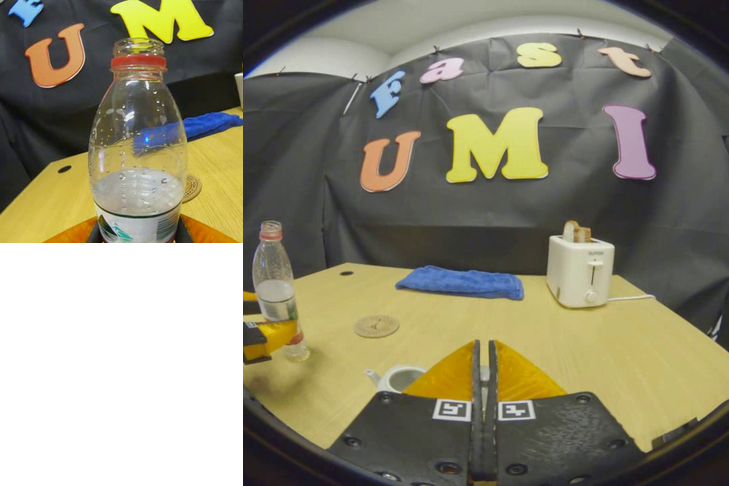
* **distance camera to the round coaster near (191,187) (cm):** 25
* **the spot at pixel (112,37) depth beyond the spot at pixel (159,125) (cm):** 51
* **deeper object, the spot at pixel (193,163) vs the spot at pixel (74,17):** spot at pixel (74,17)
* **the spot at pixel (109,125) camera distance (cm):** 9
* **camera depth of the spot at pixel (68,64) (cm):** 64
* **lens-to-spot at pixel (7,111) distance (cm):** 70
